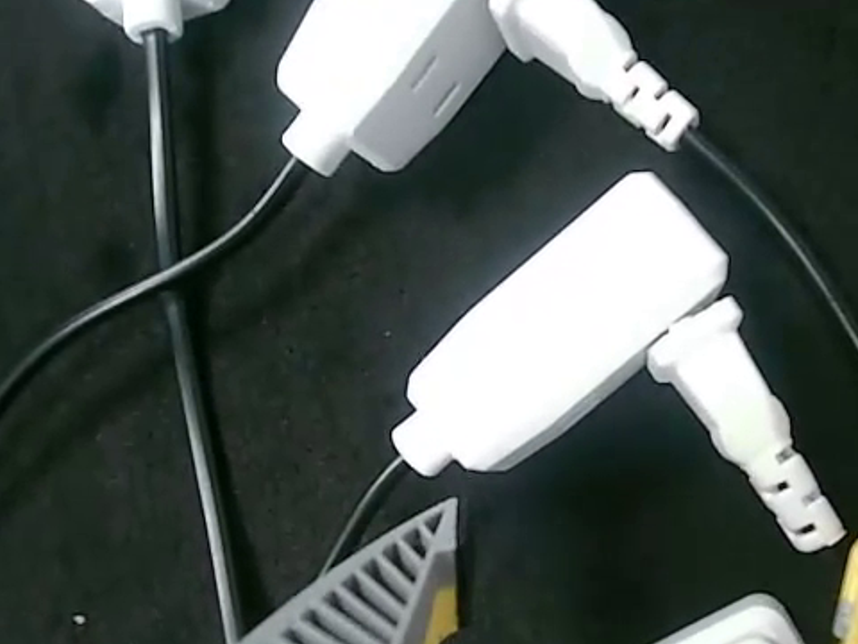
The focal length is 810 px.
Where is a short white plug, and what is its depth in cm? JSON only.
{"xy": [551, 20], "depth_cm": 12.6}
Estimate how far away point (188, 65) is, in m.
0.17
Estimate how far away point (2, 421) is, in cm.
17.5
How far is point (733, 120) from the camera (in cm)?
13.8
